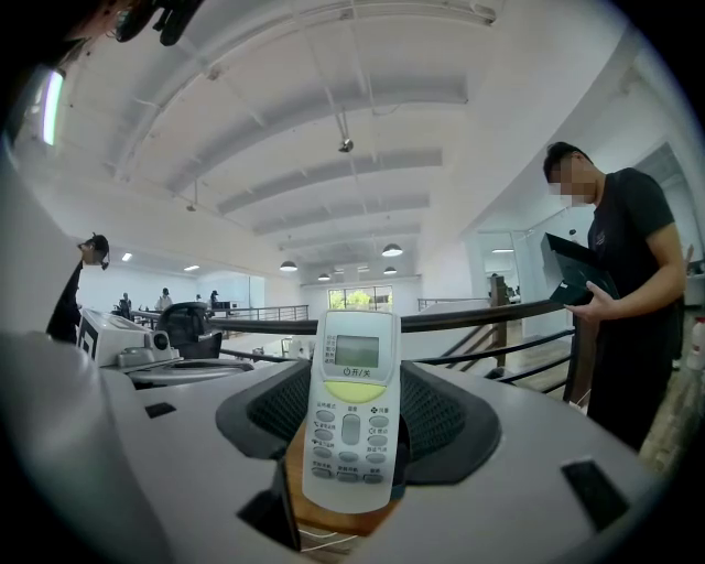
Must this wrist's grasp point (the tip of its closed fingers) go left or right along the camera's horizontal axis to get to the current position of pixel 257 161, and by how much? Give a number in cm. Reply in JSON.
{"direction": "left", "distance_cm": 176.8}

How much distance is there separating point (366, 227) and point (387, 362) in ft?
16.774

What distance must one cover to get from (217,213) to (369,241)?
4.568m

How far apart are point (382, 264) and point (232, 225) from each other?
527.5 centimetres

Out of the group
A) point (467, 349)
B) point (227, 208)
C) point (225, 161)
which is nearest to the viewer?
point (467, 349)

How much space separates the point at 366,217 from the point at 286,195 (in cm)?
214.1

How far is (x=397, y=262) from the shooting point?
627.6 cm

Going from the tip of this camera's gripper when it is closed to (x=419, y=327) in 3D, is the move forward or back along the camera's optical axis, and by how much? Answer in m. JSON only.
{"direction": "forward", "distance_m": 0.634}

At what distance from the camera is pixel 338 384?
84mm

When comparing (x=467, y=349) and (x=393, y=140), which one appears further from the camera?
(x=393, y=140)

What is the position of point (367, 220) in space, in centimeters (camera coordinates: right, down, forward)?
(40.9, -173.0, 459.0)

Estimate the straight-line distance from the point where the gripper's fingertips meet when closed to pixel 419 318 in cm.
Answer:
72.8

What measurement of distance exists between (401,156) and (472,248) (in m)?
2.264

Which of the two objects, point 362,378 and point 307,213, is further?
point 307,213

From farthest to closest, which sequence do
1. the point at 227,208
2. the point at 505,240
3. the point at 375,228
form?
the point at 375,228
the point at 227,208
the point at 505,240

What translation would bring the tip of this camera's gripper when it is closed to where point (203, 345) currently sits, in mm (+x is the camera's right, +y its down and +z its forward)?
(-721, 257, 515)

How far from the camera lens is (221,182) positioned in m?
2.667

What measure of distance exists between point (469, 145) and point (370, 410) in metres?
3.054

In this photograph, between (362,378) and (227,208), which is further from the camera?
(227,208)

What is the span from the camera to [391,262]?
6305mm

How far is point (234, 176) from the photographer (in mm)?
2647

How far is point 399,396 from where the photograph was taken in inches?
3.15

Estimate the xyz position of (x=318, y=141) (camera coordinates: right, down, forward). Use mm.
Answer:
(-575, -2366, 2308)

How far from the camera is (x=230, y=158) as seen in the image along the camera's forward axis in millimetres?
2140

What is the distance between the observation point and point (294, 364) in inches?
3.24

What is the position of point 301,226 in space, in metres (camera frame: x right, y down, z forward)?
(-1.483, -1.585, 4.554)

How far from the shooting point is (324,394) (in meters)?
0.082
